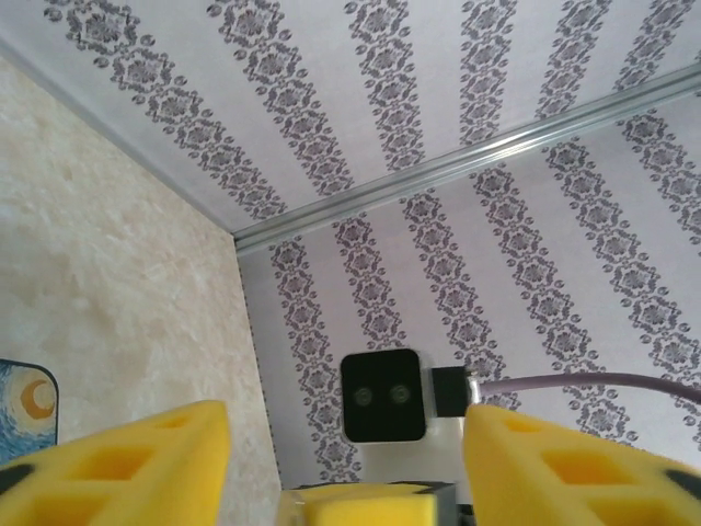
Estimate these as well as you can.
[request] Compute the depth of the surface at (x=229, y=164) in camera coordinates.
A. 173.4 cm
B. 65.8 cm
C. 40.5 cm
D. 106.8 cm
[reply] B. 65.8 cm
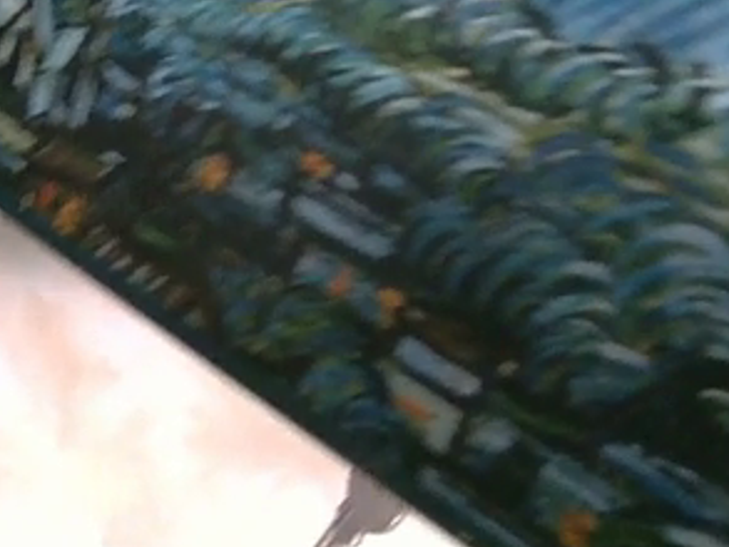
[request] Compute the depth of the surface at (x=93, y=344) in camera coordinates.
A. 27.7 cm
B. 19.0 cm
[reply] B. 19.0 cm
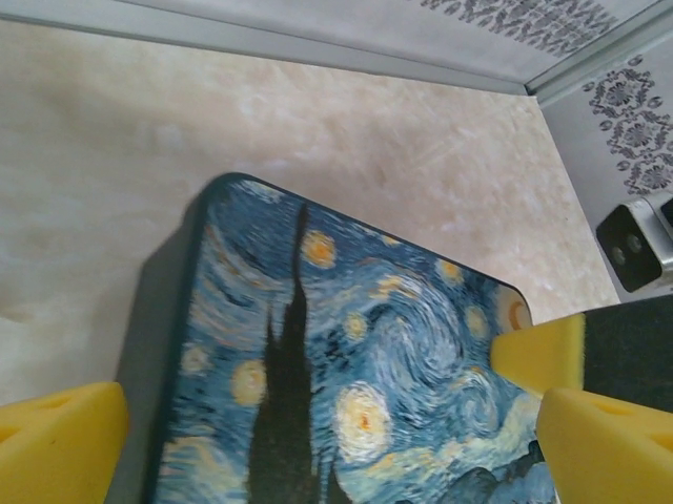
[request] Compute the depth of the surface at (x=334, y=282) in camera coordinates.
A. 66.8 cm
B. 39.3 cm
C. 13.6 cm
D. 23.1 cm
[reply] C. 13.6 cm
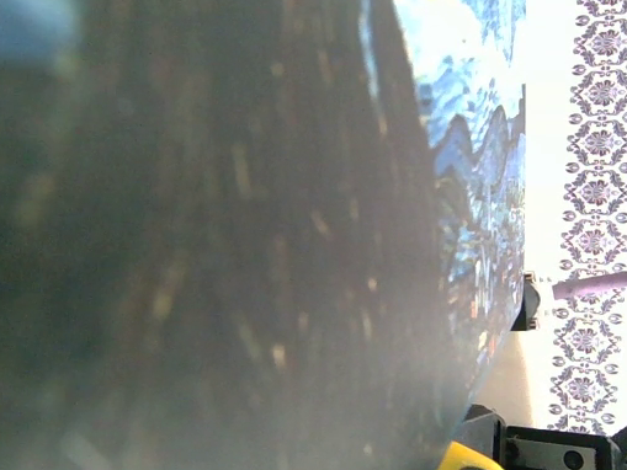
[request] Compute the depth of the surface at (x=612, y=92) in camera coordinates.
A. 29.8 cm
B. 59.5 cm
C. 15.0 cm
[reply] B. 59.5 cm
